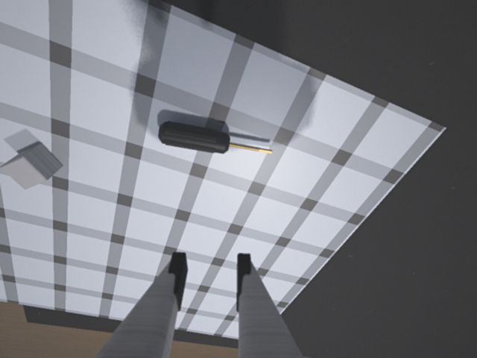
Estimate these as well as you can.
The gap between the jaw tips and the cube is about 169 millimetres.
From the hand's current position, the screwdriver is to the left.
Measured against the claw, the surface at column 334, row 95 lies right.
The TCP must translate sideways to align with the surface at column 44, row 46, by 113 millimetres left.
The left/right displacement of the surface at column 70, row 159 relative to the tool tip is 126 millimetres left.
